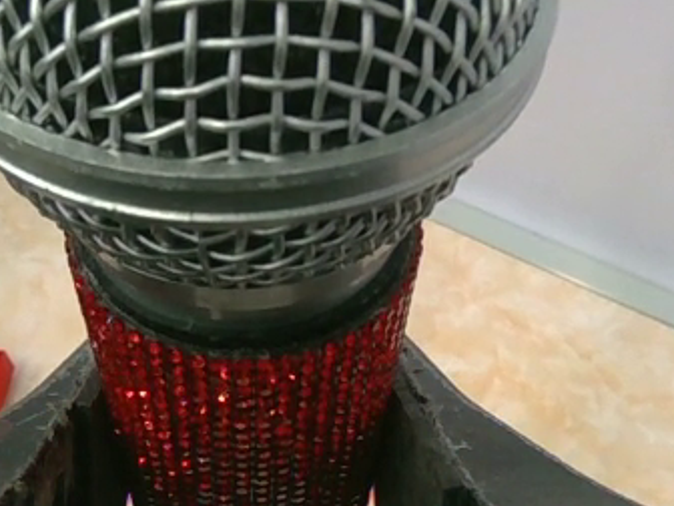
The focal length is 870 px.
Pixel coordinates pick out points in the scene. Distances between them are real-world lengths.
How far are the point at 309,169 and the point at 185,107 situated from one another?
0.01 meters

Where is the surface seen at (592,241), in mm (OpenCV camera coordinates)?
(157, -7, 547)

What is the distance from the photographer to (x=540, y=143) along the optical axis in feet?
1.69

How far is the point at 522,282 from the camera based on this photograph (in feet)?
1.71

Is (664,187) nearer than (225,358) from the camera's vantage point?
No

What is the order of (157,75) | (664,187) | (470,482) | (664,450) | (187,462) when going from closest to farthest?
(157,75) < (470,482) < (187,462) < (664,450) < (664,187)

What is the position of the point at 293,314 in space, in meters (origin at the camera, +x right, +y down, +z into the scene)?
(-0.005, 0.006, 0.089)

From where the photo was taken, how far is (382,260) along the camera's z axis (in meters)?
0.10

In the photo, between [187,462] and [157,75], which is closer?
[157,75]

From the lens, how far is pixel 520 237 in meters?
0.56

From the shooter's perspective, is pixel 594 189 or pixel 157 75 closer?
pixel 157 75

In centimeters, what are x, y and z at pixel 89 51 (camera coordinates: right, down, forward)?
(-1.8, -1.5, 6.2)

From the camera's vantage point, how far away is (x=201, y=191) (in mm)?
66

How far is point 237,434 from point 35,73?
52 mm

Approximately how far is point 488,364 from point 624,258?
0.12m

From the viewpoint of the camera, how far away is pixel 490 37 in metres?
0.07

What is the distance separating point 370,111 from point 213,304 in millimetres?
28

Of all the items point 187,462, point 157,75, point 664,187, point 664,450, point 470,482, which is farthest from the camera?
point 664,187

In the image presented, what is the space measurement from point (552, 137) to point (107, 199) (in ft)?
1.53

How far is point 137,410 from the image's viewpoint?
10.3cm

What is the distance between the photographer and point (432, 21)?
0.213 ft

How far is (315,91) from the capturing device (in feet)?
0.21

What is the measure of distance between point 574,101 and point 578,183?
61 millimetres
